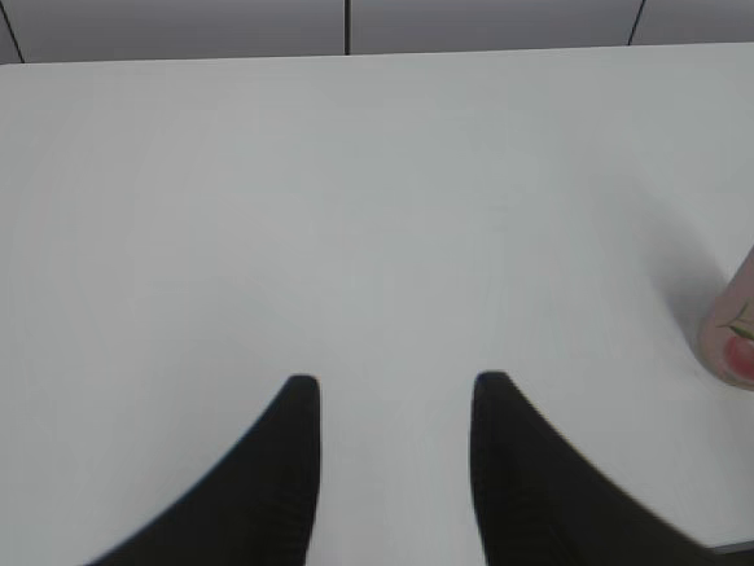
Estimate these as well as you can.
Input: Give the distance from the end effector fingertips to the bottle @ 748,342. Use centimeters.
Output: 30.8
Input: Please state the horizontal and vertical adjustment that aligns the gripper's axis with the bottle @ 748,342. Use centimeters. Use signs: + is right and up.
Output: [19.6, -10.6]
